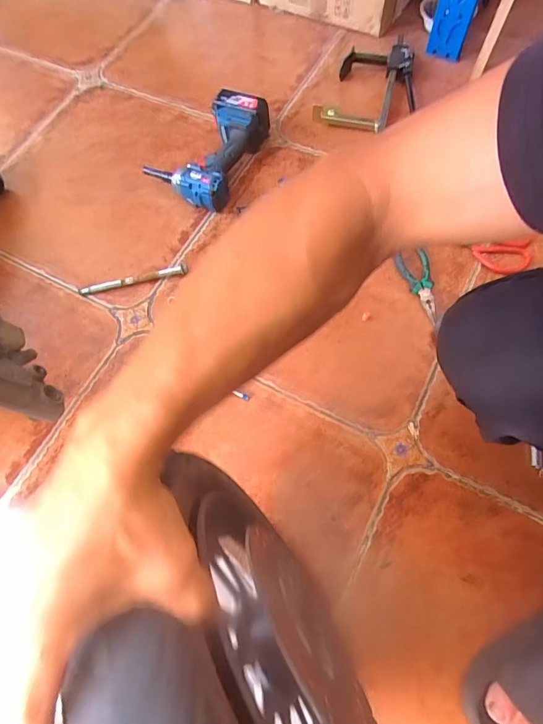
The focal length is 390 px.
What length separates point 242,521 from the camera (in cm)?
43.8

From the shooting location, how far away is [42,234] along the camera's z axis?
29.85 inches

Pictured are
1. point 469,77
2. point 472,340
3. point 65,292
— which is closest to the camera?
point 472,340

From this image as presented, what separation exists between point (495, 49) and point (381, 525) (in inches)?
35.12

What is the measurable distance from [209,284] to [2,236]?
771 mm

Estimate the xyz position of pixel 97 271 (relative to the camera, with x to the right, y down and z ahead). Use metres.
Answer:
(-0.323, -0.168, 0.722)

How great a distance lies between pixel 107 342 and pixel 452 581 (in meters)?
0.632

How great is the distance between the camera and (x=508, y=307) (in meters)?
0.261

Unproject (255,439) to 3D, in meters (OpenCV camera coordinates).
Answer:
(-0.024, 0.117, 0.592)

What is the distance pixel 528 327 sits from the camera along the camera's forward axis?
0.830 feet

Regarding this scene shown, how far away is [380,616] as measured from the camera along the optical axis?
0.495m

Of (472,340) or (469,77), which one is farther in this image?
(469,77)

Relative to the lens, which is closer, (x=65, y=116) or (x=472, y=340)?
(x=472, y=340)

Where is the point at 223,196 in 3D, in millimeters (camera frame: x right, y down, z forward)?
(-89, -308, 726)

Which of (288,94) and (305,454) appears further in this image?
(288,94)

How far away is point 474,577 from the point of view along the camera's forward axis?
1.673 ft

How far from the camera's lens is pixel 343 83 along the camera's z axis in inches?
31.83

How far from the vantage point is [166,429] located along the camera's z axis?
19.1 centimetres

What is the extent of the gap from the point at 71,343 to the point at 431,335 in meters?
0.604

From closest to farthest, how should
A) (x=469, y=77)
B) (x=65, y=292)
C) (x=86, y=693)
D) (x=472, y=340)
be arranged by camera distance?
(x=86, y=693), (x=472, y=340), (x=65, y=292), (x=469, y=77)

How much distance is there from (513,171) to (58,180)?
874 mm

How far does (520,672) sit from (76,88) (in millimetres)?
1299

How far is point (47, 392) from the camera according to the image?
0.384 meters
